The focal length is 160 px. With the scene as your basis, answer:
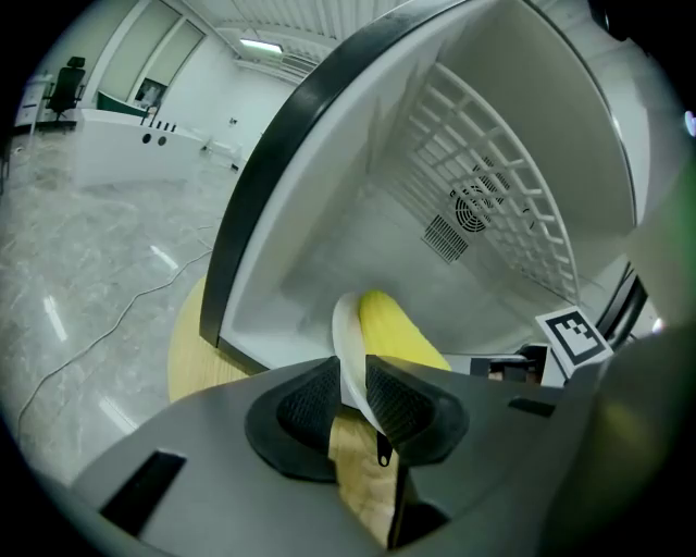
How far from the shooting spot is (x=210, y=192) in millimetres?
1676

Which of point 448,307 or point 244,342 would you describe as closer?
point 244,342

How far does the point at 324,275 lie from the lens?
271mm

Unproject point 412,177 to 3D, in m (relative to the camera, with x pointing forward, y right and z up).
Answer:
(0.235, 0.103, 0.164)

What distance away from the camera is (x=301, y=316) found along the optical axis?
173 millimetres

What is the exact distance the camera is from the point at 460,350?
29.7cm

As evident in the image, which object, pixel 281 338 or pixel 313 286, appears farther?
pixel 313 286

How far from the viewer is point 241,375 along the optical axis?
0.431 ft

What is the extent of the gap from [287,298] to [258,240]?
10.6cm

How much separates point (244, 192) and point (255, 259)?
36mm

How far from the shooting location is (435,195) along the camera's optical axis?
24.2 centimetres

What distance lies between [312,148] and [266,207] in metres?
0.034

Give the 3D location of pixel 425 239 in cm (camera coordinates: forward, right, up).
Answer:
(27.3, 13.6, 6.8)

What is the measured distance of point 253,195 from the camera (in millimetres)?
68

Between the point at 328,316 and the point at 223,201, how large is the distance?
2453 millimetres

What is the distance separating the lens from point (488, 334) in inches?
10.17

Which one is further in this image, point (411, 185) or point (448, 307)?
point (448, 307)
